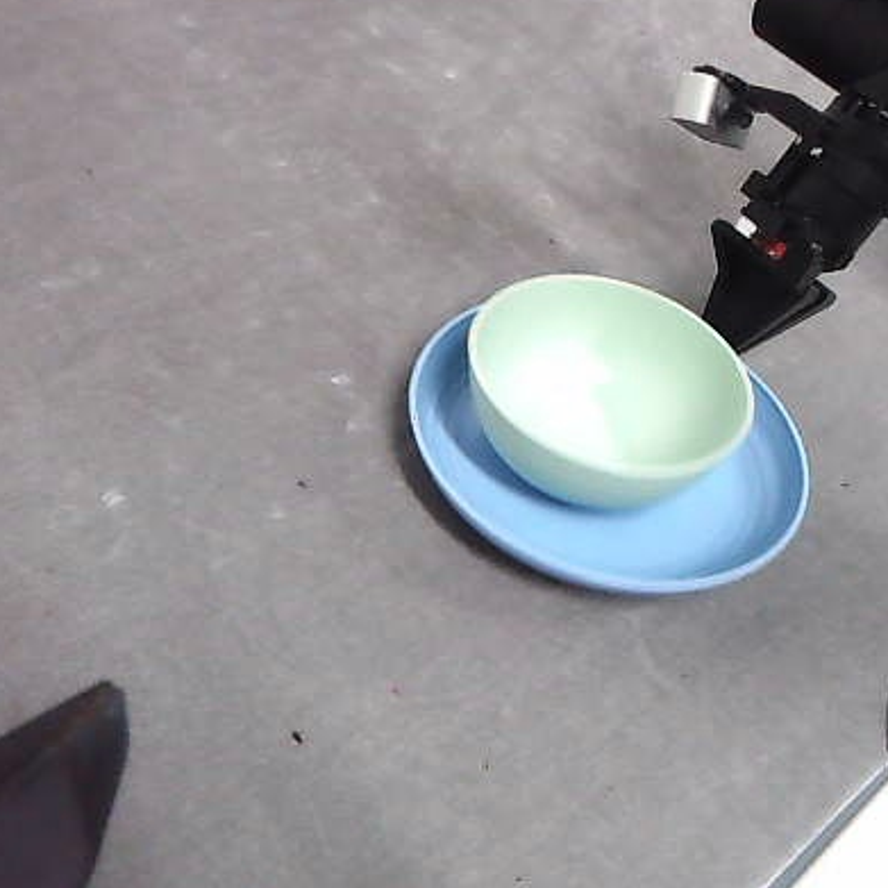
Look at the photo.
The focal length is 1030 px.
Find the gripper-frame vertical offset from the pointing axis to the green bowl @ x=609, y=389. Move 0.086 m down.
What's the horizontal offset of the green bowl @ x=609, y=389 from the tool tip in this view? 0.051 m right or so.
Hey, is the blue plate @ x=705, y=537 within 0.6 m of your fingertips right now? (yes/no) Yes
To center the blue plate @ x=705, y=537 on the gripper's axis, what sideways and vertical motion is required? Go 0.092 m right and 0.139 m down.
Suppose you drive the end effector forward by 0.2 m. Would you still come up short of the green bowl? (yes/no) Yes
